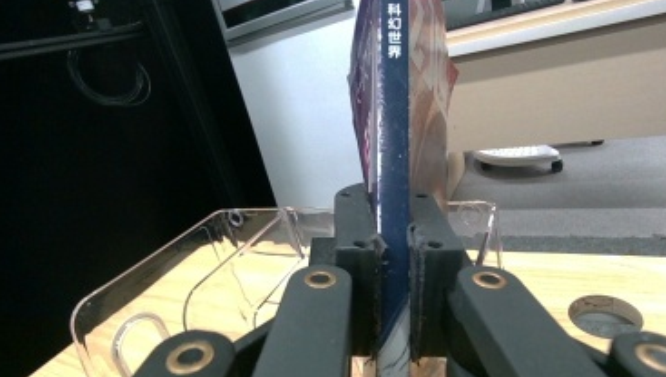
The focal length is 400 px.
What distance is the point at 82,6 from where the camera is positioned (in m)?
1.288

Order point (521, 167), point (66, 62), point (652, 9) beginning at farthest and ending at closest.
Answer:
point (521, 167)
point (66, 62)
point (652, 9)

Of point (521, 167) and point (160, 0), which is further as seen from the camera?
point (521, 167)

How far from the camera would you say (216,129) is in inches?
63.38

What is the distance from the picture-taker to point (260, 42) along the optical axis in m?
1.619

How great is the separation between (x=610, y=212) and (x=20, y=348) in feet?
6.517

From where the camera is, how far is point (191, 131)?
62.59 inches

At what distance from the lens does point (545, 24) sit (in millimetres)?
1167

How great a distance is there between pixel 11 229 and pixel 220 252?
3.822 feet

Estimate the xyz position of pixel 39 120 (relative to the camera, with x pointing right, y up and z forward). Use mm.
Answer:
(-893, 207, 1220)

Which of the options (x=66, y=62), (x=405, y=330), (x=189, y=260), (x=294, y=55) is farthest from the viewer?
(x=294, y=55)

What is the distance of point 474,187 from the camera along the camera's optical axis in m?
1.864

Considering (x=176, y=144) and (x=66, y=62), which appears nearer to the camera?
(x=66, y=62)

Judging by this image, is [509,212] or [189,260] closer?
[189,260]

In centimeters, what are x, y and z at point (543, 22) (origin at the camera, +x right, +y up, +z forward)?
(65.1, 51.3, 119.3)

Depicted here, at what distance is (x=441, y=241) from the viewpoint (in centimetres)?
8.1

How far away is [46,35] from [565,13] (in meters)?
1.592

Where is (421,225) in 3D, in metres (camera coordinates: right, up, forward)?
(0.020, -0.008, 0.088)

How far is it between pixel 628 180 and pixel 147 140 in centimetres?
191.5

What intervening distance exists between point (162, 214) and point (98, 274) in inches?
12.05

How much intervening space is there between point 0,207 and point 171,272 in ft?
3.815

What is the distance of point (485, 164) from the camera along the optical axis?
207.1 centimetres

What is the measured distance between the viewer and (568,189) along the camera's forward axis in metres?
1.623
